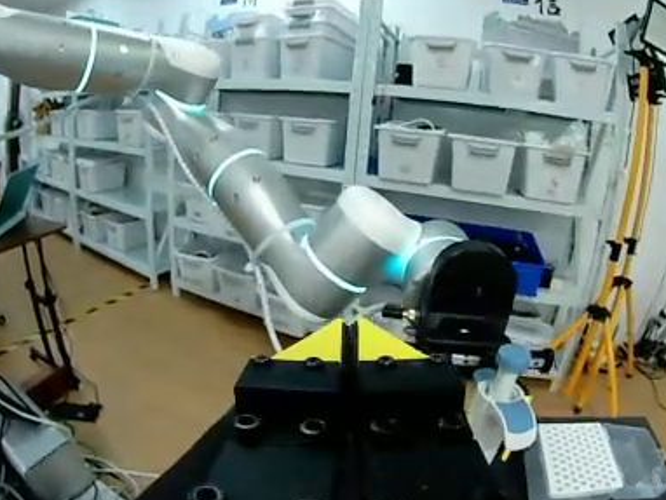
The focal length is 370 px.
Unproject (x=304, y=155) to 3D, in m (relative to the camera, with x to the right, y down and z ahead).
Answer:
(-0.144, -0.462, 1.771)

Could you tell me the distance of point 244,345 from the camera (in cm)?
192.4

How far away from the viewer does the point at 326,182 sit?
2.149 meters

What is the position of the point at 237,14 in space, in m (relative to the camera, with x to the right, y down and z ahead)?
(-0.710, -1.639, 2.167)

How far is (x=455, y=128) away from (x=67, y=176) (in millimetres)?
3186

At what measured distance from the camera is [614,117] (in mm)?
1127

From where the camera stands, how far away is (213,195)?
0.494 metres

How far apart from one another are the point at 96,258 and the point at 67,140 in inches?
44.37

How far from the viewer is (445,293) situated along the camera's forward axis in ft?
0.885

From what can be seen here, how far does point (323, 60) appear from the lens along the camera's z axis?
5.217 feet

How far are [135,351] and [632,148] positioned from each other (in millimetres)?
2504

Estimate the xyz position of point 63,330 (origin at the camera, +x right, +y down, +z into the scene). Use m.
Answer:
(-1.535, 0.530, 1.665)

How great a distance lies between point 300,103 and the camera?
2100 mm

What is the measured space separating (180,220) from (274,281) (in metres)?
1.901

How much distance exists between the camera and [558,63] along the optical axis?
1.192 metres

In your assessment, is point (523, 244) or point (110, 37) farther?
point (523, 244)

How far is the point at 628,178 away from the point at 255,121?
178.6cm

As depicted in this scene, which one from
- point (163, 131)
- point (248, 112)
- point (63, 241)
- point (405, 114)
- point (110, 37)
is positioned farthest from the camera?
point (63, 241)

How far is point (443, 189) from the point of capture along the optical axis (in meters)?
1.496

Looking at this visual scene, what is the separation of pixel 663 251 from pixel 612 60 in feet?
4.188

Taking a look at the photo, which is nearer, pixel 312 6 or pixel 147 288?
pixel 312 6

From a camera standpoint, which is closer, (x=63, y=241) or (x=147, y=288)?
(x=147, y=288)

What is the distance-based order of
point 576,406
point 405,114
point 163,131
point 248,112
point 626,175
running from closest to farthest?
point 163,131 < point 626,175 < point 576,406 < point 405,114 < point 248,112
